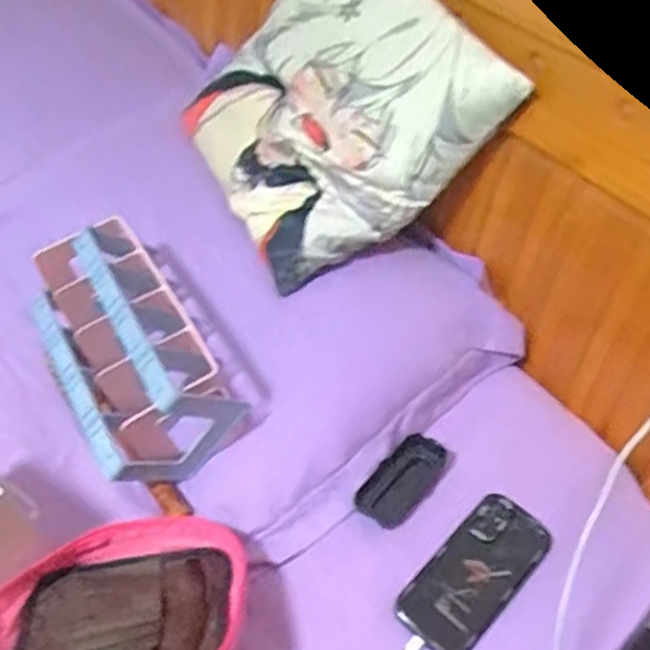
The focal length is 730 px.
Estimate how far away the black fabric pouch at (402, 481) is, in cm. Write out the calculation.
Opposite edges: (435, 440), (371, 520)
Actual span ≈ 10.9 cm
Span in the image = √((435 - 371)² + (520 - 440)²) = 102 px
Distance from the camera = focal length × actual span / span in the image = 730 × 10.9 / 102 = 78.0 cm
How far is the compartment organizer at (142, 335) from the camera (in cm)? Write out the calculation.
Opposite edges: (51, 245), (197, 471)
Actual span ≈ 28.4 cm
Span in the image = √((197 - 51)² + (471 - 245)²) = 269 px
Distance from the camera = focal length × actual span / span in the image = 730 × 28.4 / 269 = 77.1 cm
